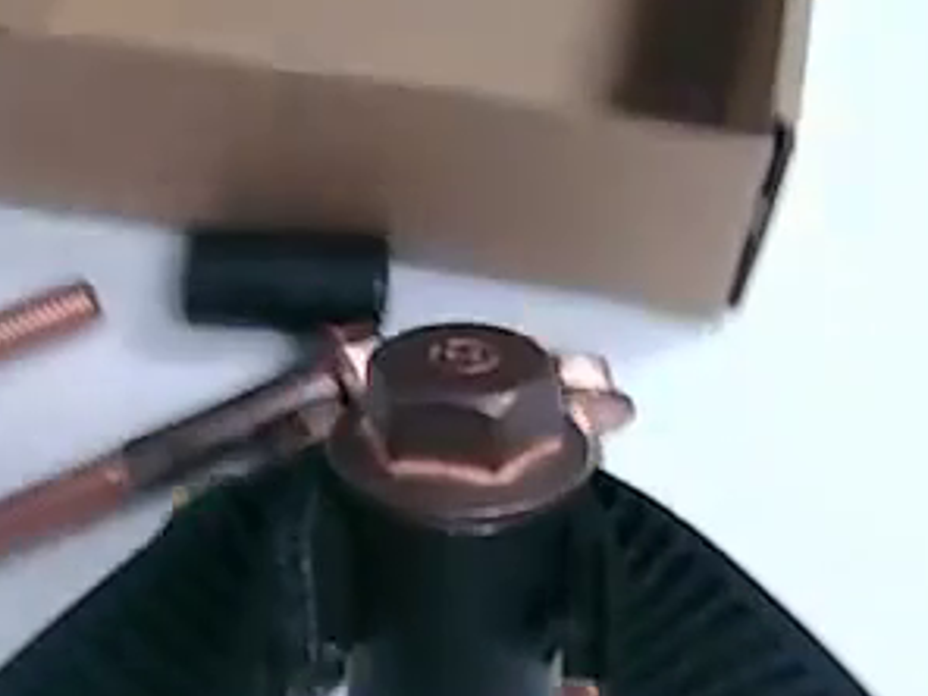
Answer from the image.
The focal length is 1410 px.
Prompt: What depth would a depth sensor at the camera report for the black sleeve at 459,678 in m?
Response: About 0.12 m.

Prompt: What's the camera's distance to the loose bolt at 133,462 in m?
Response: Looks like 0.23 m.

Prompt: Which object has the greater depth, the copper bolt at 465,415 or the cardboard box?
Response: The cardboard box is farther.

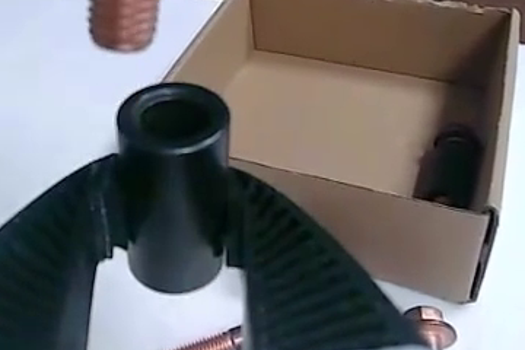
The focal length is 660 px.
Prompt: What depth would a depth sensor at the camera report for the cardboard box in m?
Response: About 0.36 m.

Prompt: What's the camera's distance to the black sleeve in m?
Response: Looks like 0.12 m.

